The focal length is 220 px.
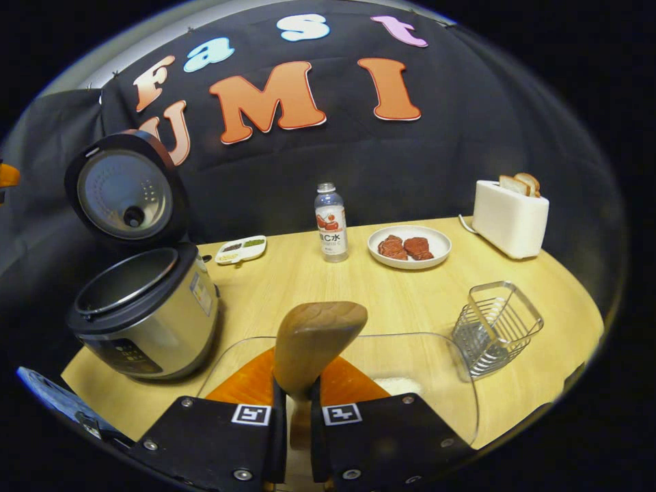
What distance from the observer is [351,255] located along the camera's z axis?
1.753 feet

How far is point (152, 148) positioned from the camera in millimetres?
203

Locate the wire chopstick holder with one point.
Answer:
(495, 328)

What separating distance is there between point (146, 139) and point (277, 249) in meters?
0.495

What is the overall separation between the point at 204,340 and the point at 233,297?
19.0cm

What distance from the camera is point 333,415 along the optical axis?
0.199 ft

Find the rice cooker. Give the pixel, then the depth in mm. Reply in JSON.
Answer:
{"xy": [146, 324], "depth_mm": 159}

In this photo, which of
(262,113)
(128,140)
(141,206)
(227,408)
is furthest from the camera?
(262,113)

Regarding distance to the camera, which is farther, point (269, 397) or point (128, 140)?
point (128, 140)

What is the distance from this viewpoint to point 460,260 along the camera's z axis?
0.430 metres

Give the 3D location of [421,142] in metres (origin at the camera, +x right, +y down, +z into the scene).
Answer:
(0.325, -0.384, 0.609)

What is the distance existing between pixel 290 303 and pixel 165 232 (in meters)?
0.271

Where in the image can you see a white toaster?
(508, 215)

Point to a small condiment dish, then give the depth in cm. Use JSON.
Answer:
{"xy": [240, 249], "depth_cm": 64.3}

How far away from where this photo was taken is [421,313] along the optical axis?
314mm

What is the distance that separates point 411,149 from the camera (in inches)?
24.63

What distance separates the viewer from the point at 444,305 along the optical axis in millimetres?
319

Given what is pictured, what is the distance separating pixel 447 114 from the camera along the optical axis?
545mm

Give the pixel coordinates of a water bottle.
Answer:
(331, 222)

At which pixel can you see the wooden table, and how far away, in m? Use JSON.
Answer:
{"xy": [293, 280], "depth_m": 0.462}

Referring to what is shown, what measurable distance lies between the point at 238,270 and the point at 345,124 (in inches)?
23.18

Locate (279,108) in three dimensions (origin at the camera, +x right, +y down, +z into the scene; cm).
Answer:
(-13.4, -49.9, 55.9)

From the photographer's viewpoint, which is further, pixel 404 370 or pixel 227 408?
pixel 404 370
